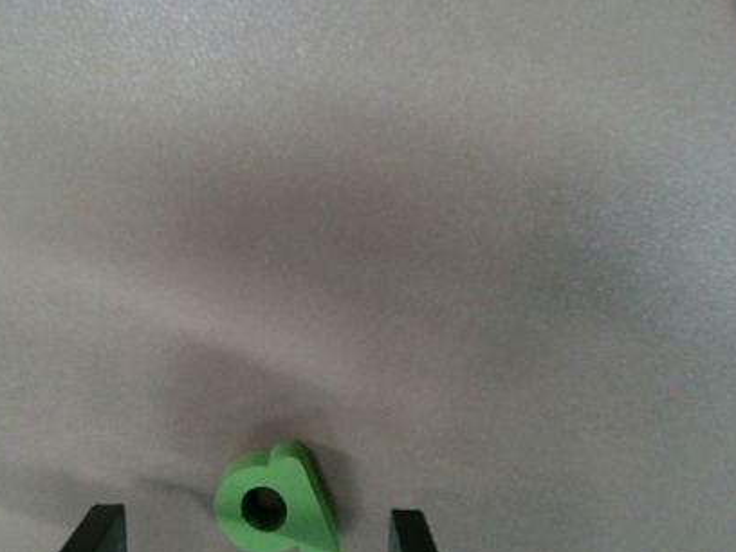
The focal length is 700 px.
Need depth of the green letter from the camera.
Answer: about 6.6 inches
